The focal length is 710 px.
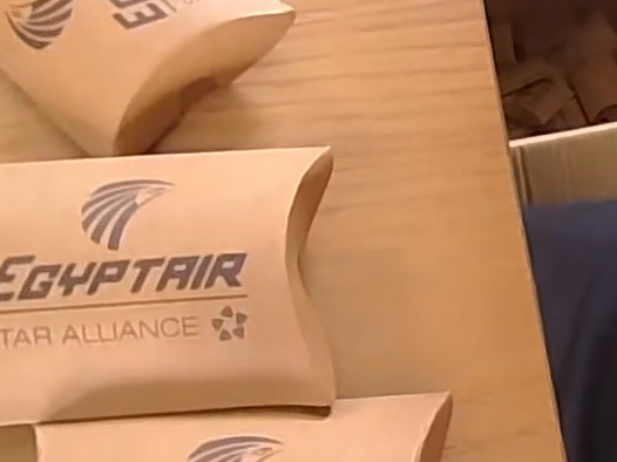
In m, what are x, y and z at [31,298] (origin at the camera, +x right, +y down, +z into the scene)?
(-0.050, 0.013, 0.142)

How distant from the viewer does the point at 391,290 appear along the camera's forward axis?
152mm

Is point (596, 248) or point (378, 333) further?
point (596, 248)

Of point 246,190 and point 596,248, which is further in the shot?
point 596,248

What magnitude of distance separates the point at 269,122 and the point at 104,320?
6.3 cm

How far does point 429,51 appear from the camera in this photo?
0.179m

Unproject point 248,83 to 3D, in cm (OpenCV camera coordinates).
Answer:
(-1.4, -3.6, 18.0)

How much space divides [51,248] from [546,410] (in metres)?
0.102

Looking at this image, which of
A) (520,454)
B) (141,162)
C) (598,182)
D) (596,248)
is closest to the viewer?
(520,454)

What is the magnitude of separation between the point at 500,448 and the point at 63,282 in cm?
8.9

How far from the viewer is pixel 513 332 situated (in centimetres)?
14.4

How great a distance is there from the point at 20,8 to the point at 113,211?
2.43 inches

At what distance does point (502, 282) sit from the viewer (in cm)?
15.0

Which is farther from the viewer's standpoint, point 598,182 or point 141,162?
point 598,182

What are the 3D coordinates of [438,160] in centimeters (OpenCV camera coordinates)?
(3.1, -1.7, 16.4)

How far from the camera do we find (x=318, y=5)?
0.189 m

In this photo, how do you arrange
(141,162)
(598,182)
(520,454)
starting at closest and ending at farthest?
1. (520,454)
2. (141,162)
3. (598,182)

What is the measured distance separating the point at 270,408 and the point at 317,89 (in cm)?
8.1

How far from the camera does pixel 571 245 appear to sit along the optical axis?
1.378 ft

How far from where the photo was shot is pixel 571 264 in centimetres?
41.4

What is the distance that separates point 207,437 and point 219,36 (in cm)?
8.8

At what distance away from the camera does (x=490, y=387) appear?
13.9cm

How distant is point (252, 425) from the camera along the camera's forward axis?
5.19 inches
